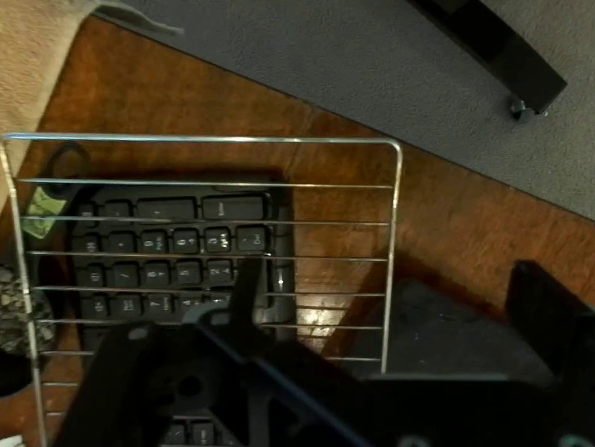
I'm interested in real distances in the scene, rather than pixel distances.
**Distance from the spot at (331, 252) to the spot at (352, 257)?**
1.4cm

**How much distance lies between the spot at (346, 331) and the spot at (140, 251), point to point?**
14.0cm

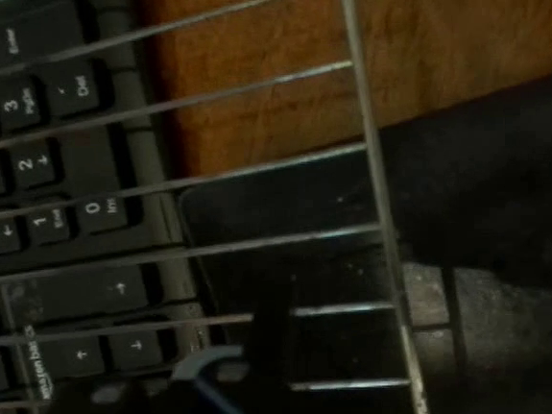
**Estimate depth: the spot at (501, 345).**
19.2cm

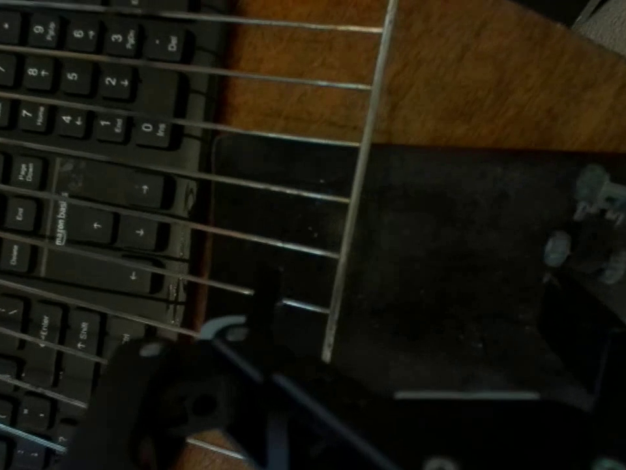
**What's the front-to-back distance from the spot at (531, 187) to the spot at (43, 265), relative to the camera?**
4.2cm

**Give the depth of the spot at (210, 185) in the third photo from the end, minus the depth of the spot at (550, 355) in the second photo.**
8.4cm

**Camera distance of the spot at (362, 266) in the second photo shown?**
20.6cm

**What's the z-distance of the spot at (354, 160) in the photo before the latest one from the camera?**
20.4cm

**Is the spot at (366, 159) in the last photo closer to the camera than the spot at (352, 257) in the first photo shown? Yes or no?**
yes

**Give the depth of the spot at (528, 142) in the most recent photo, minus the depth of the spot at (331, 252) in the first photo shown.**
-9.9cm

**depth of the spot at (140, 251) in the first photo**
27.6cm

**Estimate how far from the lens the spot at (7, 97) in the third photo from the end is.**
27.8cm

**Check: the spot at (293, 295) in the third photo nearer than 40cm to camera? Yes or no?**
yes

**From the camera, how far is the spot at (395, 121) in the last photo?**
20.6cm

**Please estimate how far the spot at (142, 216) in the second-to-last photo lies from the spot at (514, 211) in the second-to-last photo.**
11.4cm

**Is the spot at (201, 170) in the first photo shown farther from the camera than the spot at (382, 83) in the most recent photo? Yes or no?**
yes

